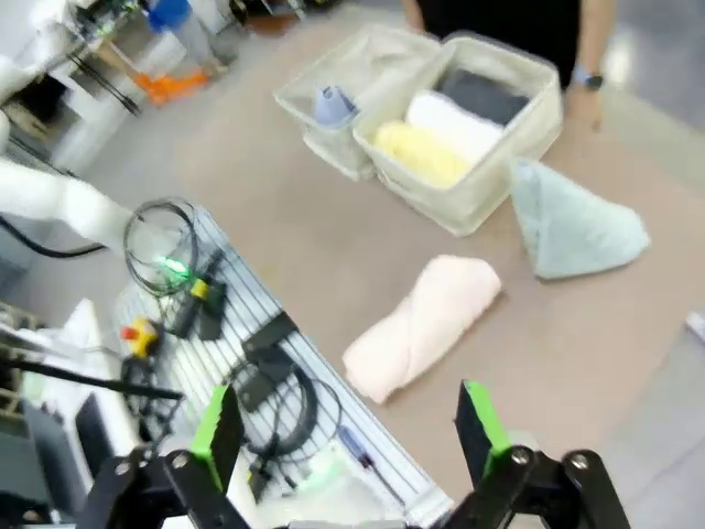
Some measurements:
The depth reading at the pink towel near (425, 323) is 50 centimeters.
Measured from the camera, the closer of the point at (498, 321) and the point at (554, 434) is the point at (554, 434).
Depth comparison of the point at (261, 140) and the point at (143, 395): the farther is the point at (261, 140).
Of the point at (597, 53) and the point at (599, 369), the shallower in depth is the point at (599, 369).
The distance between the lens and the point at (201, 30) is 249 centimeters.
